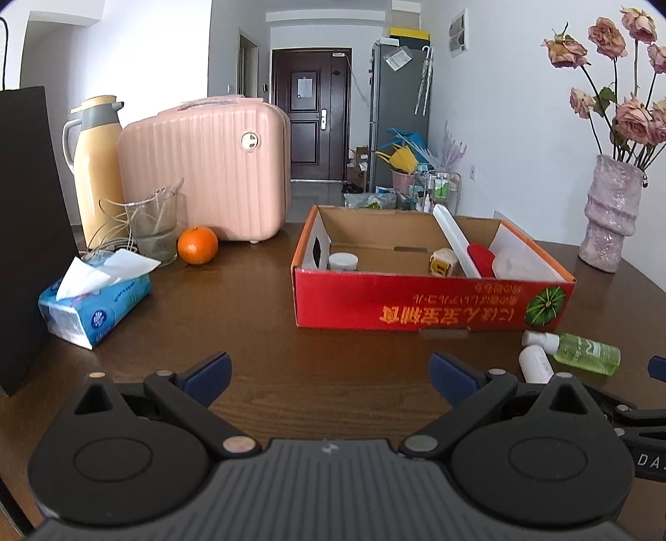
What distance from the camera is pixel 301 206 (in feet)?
11.525

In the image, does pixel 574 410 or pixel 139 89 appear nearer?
pixel 574 410

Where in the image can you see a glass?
(156, 227)

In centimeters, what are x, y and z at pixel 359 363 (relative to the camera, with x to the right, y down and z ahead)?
(2.6, 8.0, 28.3)

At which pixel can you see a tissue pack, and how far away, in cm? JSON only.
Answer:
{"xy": [96, 304], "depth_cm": 26.9}

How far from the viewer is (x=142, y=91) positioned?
6.929 ft

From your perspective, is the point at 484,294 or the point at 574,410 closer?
the point at 574,410

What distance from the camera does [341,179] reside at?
4.639m

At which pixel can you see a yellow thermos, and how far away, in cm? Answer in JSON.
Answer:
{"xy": [98, 167], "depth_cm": 44.1}

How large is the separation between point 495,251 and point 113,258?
589mm

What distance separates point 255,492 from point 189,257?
439mm

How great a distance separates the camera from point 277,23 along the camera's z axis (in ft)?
11.200

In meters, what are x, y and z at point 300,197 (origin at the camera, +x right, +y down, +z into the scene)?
(-0.397, -1.033, 3.895)

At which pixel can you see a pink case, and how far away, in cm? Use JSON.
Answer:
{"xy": [208, 175], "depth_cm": 45.1}

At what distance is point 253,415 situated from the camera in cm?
22.6

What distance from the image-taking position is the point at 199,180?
45.4 cm

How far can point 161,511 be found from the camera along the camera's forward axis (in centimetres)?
3.5

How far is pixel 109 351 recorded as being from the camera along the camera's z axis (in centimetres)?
27.0

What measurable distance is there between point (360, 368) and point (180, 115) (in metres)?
0.453

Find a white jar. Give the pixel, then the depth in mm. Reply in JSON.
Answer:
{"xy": [342, 262], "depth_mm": 431}

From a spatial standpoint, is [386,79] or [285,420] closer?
[285,420]

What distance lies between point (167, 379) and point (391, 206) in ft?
8.843

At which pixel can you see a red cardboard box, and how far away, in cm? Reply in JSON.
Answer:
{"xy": [416, 300], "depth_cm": 30.1}
